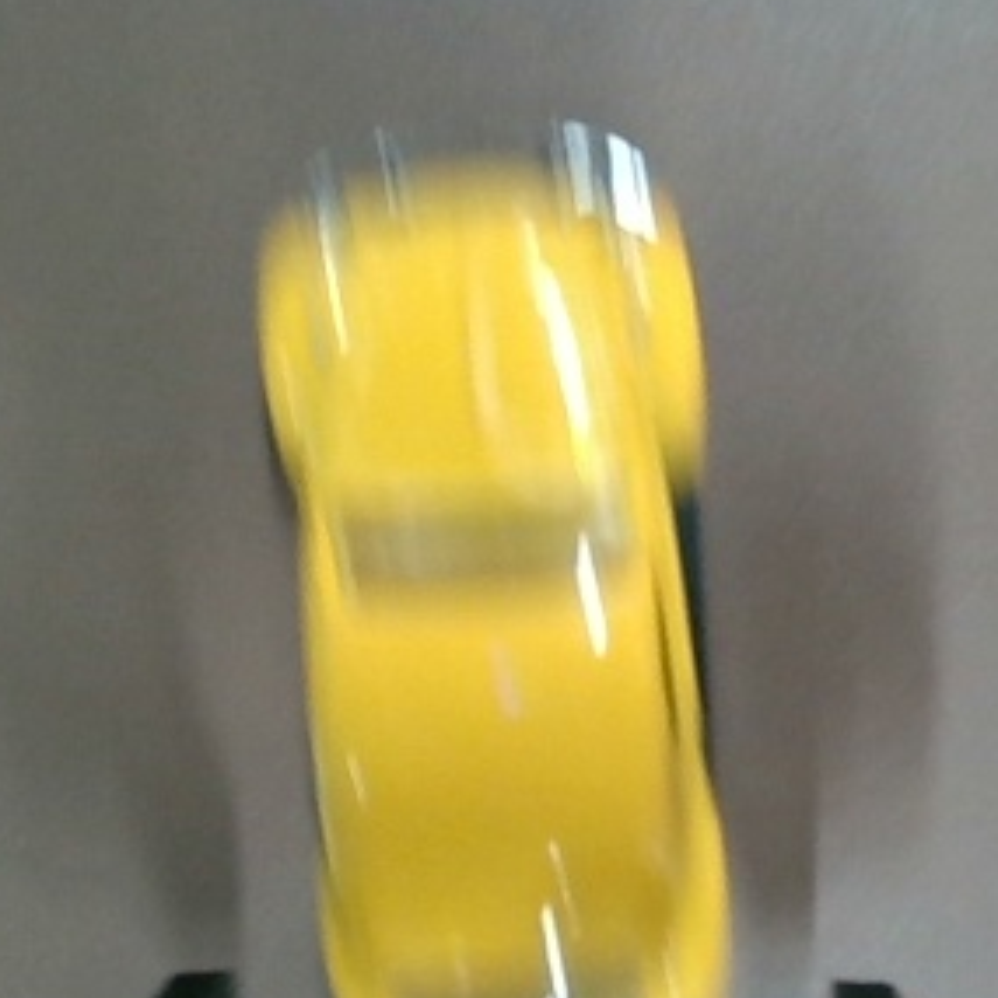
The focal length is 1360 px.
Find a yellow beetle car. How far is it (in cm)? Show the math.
Location: (477, 327)
Endpoints: (305, 672), (699, 630)
Apparent size = √((699 - 305)² + (672 - 630)²) = 396 px
Physical size ≈ 3.7 cm
Depth = focal length × physical size / apparent size = 1360 × 3.7 / 396 = 12.7 cm
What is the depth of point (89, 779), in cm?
15.9
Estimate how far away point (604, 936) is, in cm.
12.7
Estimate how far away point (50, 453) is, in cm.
15.5
